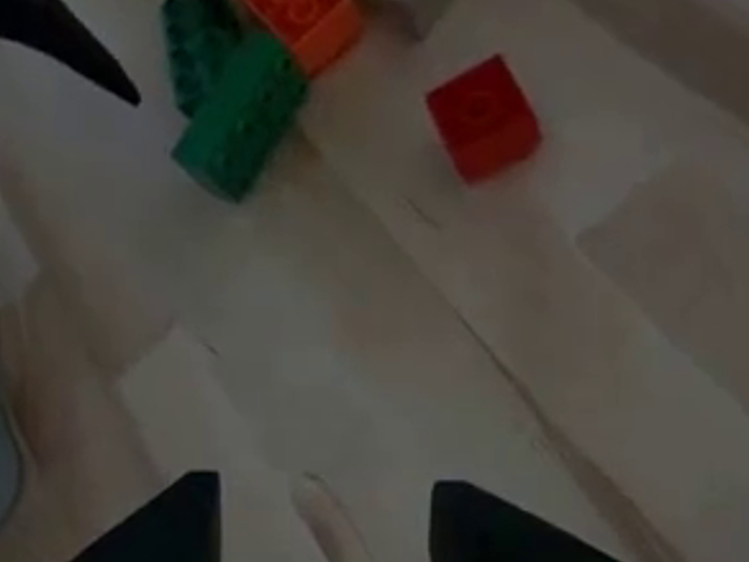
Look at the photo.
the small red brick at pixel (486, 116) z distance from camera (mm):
301
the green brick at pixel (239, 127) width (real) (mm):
38
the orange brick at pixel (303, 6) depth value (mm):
359
